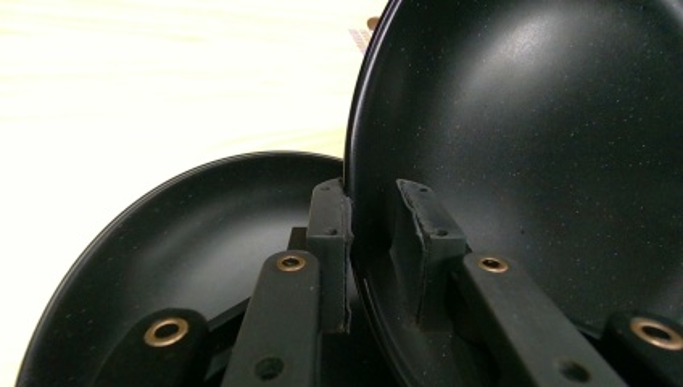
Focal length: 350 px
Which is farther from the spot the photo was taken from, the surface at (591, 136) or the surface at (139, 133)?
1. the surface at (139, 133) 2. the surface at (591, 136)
1
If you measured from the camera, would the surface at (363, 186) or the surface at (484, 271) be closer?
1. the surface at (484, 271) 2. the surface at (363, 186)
1
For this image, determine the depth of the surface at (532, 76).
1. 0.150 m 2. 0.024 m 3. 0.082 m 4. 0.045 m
1
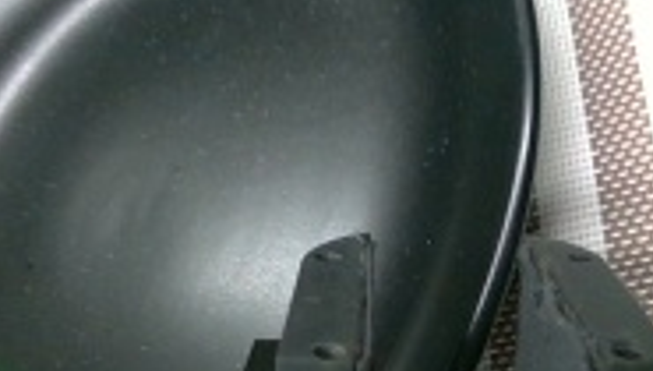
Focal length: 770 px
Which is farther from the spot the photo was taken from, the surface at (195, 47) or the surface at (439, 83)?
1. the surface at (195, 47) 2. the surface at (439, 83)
1
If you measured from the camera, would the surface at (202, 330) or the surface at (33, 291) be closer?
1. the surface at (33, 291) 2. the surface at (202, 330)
2
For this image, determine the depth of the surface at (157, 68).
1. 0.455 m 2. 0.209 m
2
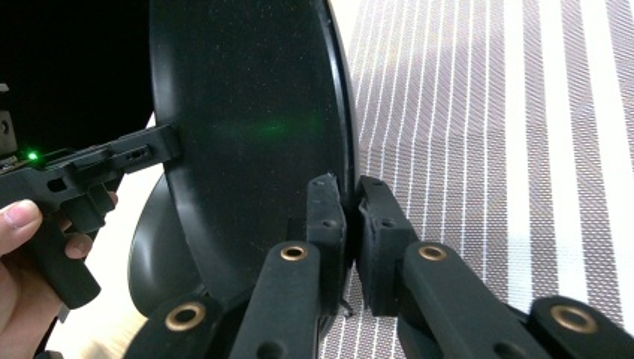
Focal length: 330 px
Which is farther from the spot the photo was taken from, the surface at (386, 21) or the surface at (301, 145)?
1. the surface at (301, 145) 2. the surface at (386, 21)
2
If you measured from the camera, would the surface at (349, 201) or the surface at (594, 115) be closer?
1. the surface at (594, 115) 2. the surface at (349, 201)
2
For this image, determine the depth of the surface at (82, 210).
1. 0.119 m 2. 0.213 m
2
